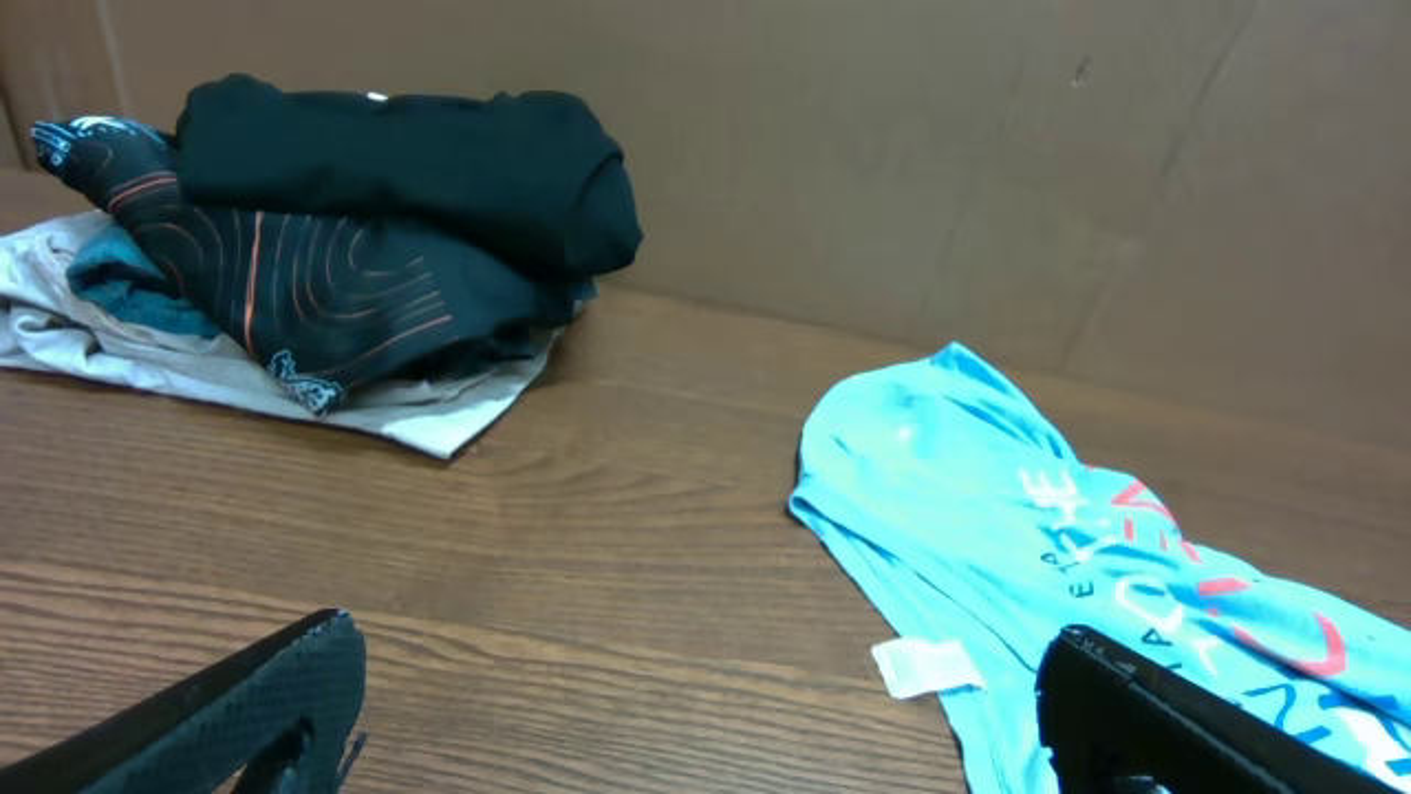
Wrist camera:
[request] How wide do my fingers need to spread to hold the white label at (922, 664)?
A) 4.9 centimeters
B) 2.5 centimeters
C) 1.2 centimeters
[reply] B
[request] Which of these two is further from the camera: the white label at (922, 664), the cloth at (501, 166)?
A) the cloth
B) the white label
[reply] A
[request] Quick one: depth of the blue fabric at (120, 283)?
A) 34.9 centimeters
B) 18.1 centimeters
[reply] A
